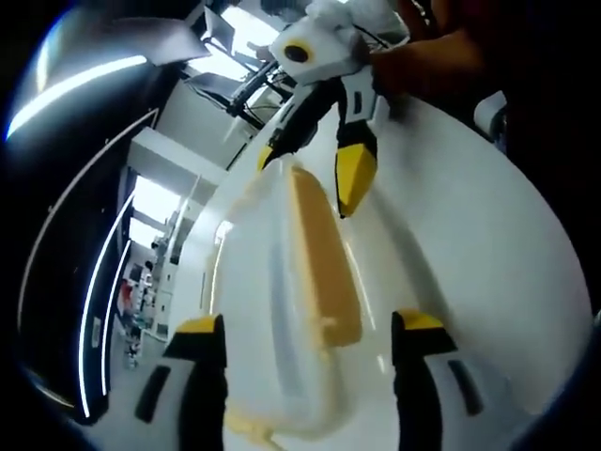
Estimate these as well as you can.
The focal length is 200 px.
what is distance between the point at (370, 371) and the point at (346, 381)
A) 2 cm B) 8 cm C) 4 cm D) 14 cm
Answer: A
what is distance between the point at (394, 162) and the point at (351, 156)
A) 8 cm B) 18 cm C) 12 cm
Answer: A
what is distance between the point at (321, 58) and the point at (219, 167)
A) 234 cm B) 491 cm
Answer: B
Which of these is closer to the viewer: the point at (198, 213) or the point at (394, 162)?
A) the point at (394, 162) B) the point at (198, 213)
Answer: A
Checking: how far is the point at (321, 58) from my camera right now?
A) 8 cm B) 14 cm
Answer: B
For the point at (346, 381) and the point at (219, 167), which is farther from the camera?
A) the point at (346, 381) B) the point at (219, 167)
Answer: B
